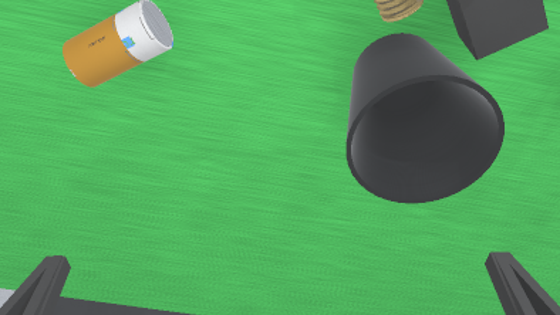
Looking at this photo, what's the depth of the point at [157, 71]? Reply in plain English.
Looking through the camera, the point at [157, 71] is about 330 millimetres away.
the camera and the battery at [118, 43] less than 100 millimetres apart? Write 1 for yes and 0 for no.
0
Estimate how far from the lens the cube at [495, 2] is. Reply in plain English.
The cube at [495, 2] is at a depth of 259 millimetres.
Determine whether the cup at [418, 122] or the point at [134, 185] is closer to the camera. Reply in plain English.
Out of the cup at [418, 122] and the point at [134, 185], closest to the camera is the cup at [418, 122].
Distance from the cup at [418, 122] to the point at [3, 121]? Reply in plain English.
The straight-line distance between the point at [3, 121] and the cup at [418, 122] is 307 millimetres.
